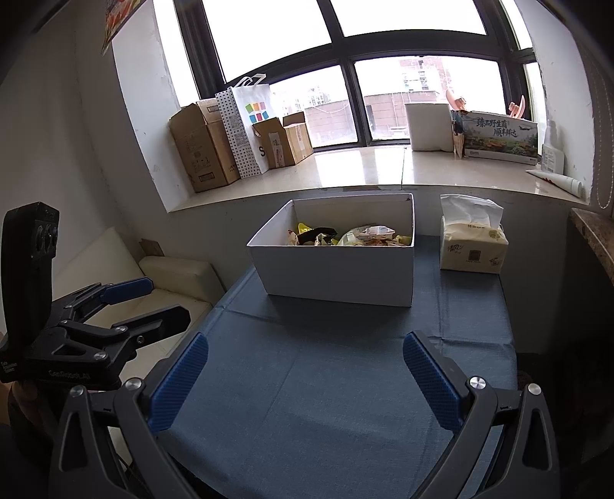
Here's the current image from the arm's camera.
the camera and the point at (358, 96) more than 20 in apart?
Yes
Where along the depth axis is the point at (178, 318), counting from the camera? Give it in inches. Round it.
It's about 5 in away.
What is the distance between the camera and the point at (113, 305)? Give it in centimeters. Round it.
It's about 97 cm away.
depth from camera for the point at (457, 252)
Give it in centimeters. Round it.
About 37 cm.
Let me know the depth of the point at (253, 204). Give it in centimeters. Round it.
It's 67 cm away.
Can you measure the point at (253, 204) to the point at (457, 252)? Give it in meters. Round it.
Somewhere around 0.55 m.
